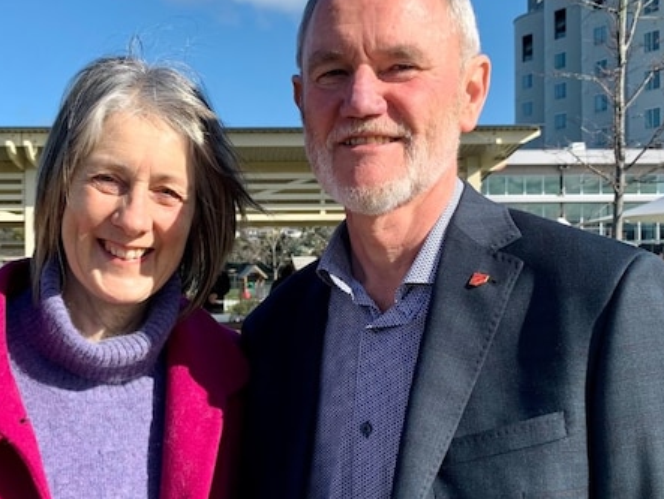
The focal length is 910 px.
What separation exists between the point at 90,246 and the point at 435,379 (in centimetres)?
75

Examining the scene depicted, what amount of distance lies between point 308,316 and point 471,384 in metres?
0.53

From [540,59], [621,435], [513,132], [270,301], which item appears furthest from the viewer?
[540,59]

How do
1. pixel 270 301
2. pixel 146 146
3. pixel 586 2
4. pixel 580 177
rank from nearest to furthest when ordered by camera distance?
pixel 146 146, pixel 270 301, pixel 586 2, pixel 580 177

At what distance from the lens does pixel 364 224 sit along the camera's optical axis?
193 cm

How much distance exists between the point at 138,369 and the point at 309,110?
2.19 ft

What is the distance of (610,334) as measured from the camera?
1614 millimetres

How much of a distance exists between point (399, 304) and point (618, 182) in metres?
9.01

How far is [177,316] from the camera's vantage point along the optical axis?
1.98 m

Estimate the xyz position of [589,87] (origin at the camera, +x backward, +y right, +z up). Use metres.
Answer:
(-70.53, 18.94, 11.99)

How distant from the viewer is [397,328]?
73.3 inches

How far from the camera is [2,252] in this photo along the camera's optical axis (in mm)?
35456

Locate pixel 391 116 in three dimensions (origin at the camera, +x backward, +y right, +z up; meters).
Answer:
(-1.90, 0.12, 0.27)

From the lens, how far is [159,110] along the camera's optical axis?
6.15 feet

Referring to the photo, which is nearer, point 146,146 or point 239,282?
point 146,146

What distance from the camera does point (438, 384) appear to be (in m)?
1.67

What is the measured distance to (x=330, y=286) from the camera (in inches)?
83.1

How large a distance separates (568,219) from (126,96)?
5322 centimetres

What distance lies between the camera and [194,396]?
1873 millimetres

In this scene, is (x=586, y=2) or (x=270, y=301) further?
(x=586, y=2)

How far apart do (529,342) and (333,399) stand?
0.42 m

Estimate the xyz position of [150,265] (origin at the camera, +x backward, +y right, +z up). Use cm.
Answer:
(-191, -39, -3)

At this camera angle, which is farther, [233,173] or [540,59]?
[540,59]
